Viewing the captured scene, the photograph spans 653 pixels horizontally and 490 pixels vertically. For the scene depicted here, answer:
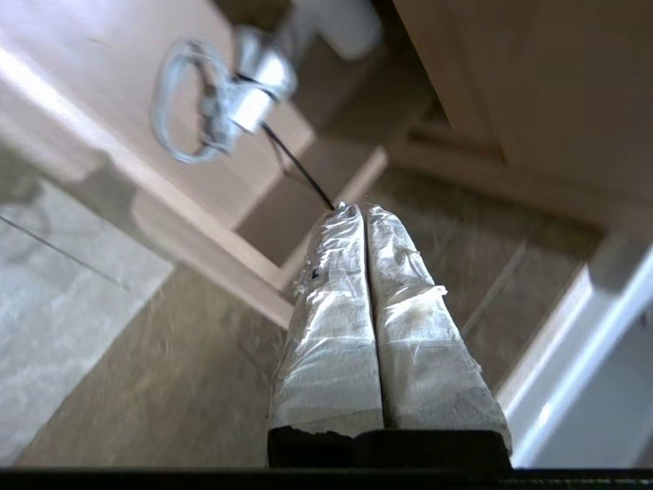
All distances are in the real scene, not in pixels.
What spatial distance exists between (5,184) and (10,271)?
14.0 cm

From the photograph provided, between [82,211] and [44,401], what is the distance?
36.0 centimetres

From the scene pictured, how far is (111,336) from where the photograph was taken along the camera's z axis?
31.44 inches

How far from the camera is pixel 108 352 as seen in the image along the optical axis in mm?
795

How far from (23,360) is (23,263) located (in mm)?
177

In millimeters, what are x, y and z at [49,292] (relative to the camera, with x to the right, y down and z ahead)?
(-457, 79, 713)

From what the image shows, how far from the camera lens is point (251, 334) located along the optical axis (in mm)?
657

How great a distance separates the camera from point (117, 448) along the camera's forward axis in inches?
26.52

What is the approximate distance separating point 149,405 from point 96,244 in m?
0.278

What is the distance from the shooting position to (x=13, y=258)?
667 millimetres

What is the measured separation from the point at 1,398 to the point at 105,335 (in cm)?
18.4

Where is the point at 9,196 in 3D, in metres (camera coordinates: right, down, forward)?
(-0.463, -0.071, 0.632)

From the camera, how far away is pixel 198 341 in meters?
0.704

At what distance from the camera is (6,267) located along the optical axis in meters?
0.667

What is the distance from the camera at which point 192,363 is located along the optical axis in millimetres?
689

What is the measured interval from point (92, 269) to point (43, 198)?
5.55 inches

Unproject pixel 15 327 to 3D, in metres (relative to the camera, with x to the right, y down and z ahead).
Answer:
(-0.507, 0.134, 0.705)

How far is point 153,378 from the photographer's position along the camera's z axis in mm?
714
